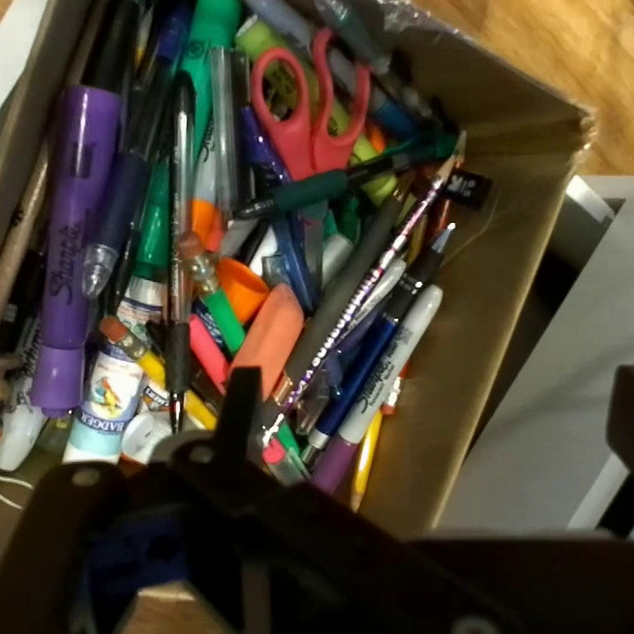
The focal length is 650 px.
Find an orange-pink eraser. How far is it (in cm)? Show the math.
Pixel: (278, 324)
Edge pixels: (250, 328), (291, 350)
Apparent span = sqrt((291 - 250)^2 + (350 - 328)^2) = 47 px
True span: about 2.1 cm
Distance from the camera = focal length * true span / apparent span = 650 * 2.1 / 47 = 29.0 cm
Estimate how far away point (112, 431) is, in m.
0.273
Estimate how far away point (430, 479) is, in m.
0.282
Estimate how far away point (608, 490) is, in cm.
29.8
